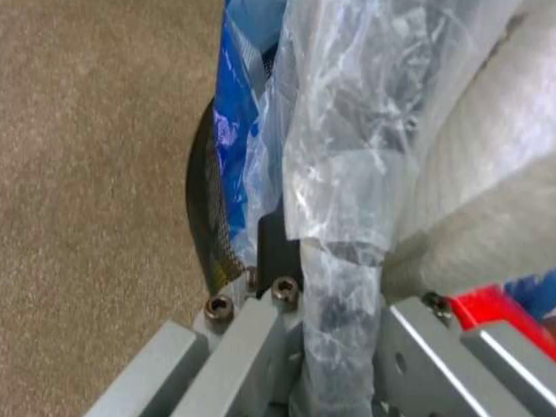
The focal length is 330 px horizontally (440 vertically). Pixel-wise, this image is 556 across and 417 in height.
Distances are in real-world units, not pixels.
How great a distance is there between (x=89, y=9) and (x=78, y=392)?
1.150 ft

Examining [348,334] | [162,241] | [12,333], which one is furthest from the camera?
[162,241]

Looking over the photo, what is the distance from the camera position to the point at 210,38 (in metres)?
0.493

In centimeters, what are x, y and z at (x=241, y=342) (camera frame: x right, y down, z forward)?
(-0.8, 2.4, 7.7)

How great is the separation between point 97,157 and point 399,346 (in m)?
0.385

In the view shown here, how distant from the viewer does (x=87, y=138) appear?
1.241 feet

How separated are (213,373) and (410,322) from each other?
49 millimetres

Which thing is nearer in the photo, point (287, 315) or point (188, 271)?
point (287, 315)

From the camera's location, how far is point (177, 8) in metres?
0.483

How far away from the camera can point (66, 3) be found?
411 mm

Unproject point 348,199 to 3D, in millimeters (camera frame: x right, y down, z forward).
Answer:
(19, -2, 90)

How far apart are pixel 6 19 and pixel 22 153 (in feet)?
0.432

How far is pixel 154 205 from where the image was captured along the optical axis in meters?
0.388

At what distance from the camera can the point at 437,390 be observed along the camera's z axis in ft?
0.238

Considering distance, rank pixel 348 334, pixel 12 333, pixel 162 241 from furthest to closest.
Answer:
pixel 162 241 > pixel 12 333 > pixel 348 334

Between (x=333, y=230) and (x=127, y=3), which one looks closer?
(x=333, y=230)

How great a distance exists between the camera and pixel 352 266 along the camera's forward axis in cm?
8.8

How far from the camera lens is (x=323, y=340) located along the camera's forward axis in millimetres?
89

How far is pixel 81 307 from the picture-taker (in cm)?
33.1

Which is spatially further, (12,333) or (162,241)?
(162,241)

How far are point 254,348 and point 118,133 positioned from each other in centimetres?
38.2

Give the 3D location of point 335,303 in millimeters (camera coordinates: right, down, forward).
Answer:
(15, 19, 88)

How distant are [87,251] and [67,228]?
0.094 feet
